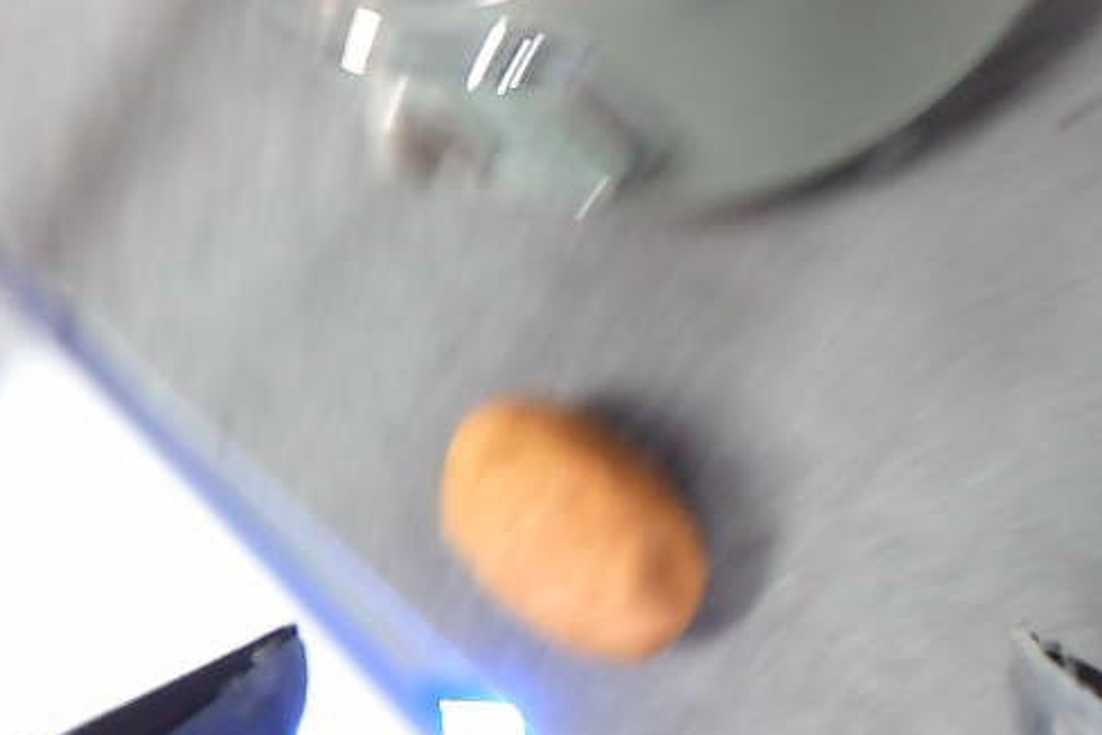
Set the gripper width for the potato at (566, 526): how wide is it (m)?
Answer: ~0.061 meters.
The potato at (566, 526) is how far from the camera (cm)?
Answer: ~28.5 centimeters.
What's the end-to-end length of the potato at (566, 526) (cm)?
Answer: ~9.3 centimeters.
